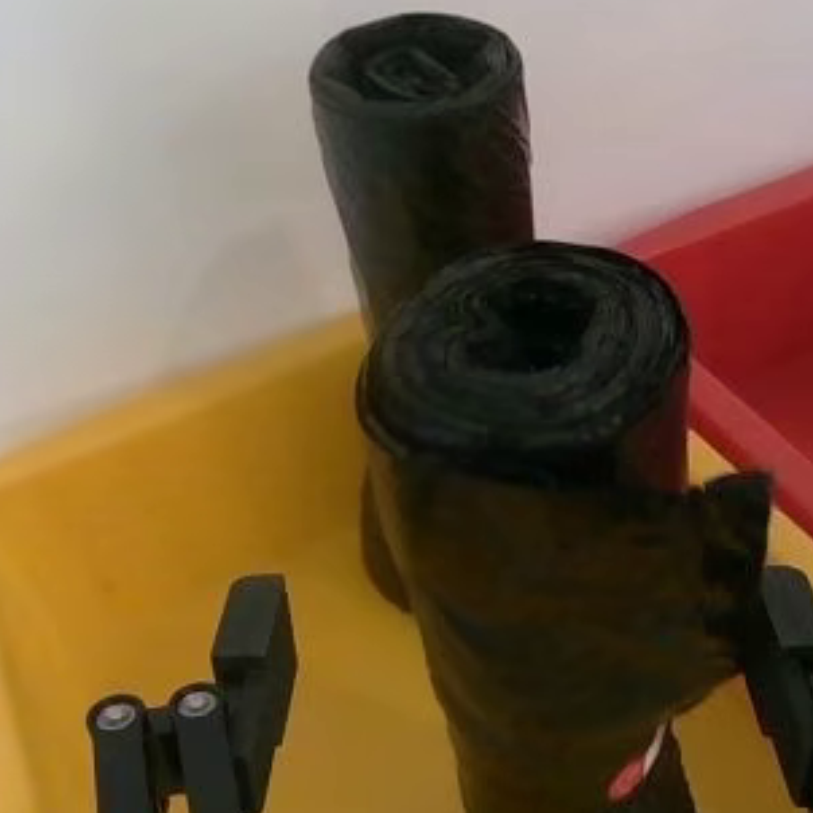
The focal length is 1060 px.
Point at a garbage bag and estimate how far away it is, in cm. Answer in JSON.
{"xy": [537, 534], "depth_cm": 13.6}
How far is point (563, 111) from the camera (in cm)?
30.6
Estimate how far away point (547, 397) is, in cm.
13.2
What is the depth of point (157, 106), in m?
0.259
